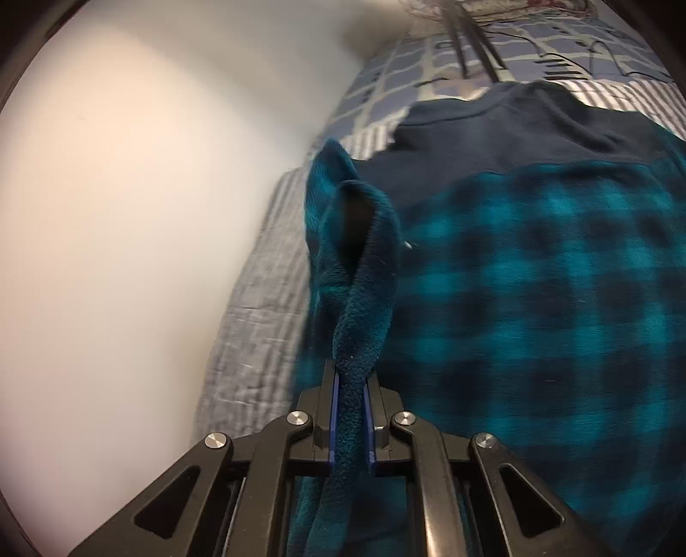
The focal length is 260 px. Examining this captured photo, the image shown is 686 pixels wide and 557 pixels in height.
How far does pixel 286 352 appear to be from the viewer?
26.9 centimetres

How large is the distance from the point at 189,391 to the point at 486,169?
525 mm

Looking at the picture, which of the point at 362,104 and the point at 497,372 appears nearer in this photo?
the point at 497,372

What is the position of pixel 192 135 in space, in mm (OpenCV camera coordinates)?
(-278, -291, 360)

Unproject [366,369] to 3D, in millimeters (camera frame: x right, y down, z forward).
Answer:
(9, 30, 103)

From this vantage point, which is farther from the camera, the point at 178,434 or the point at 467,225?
the point at 178,434

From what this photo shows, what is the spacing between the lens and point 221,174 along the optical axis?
0.420 metres

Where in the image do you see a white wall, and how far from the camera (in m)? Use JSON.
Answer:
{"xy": [129, 214], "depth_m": 0.310}

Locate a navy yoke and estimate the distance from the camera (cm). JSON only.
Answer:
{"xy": [493, 133], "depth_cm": 19.9}

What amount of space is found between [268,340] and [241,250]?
24.1 centimetres

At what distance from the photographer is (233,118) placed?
41.2cm

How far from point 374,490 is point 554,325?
151 millimetres

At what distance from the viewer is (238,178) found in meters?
0.446

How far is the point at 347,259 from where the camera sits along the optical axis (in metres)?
0.132

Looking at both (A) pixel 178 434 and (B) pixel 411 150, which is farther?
(A) pixel 178 434

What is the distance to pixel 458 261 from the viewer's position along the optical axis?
181 millimetres

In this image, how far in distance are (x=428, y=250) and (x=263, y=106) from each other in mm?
522

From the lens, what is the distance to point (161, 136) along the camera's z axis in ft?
1.046

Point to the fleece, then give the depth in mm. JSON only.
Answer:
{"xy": [536, 279], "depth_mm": 139}

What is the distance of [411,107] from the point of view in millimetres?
292
